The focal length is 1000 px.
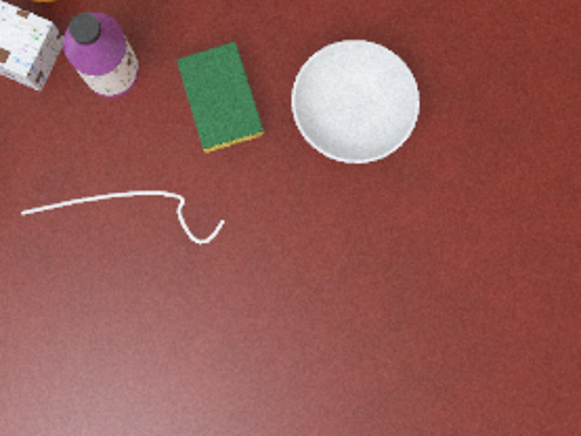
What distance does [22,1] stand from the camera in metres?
1.14

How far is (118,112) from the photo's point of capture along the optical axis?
3.699ft

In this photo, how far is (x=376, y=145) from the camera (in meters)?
1.11

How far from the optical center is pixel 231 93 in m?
1.10

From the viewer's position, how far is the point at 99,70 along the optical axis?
3.282ft

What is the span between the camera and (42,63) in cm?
109.0

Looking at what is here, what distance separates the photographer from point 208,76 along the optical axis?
1.10 metres

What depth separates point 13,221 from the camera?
1.11 meters

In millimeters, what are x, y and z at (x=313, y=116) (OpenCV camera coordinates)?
(26, -113, 1122)

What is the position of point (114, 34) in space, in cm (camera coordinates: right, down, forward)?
(-17.7, -18.5, 99.0)

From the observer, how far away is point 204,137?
1097 mm
